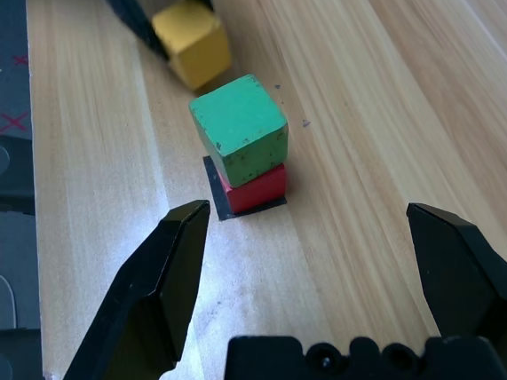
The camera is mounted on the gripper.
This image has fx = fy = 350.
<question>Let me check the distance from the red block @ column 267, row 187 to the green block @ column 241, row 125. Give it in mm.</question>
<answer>approximately 58 millimetres</answer>
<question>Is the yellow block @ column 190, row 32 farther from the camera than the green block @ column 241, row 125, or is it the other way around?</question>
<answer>the yellow block</answer>
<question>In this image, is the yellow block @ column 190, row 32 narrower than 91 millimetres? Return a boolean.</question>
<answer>true</answer>
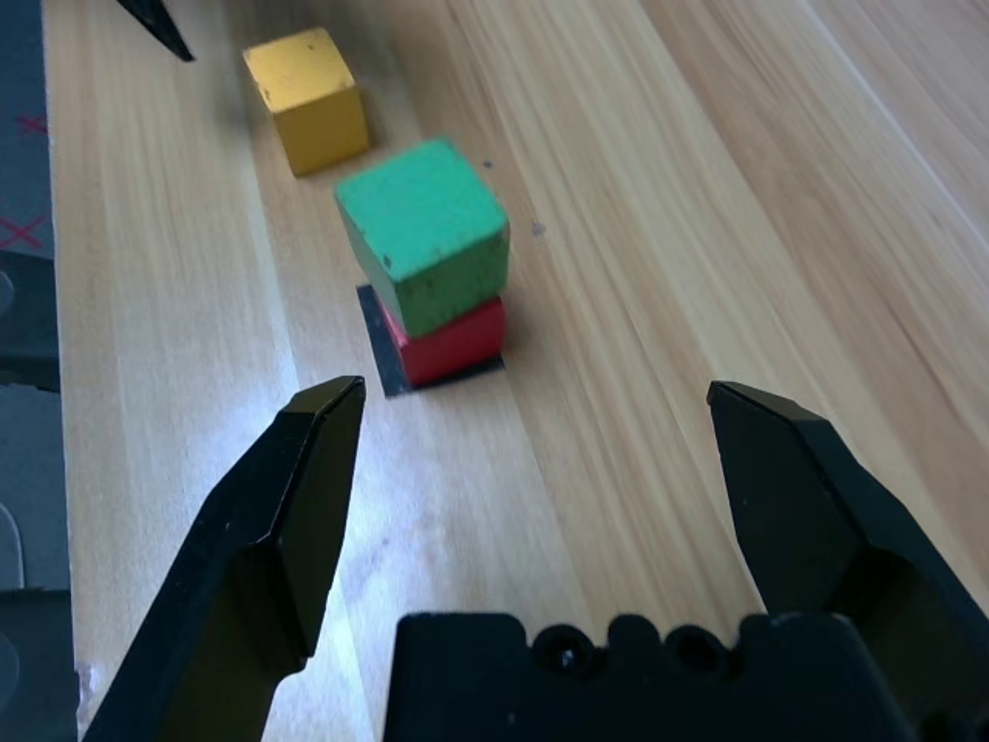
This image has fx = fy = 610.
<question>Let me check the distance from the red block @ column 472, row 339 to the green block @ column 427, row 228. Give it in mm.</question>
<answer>approximately 58 millimetres</answer>
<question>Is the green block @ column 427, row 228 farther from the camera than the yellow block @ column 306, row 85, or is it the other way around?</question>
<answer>the yellow block</answer>
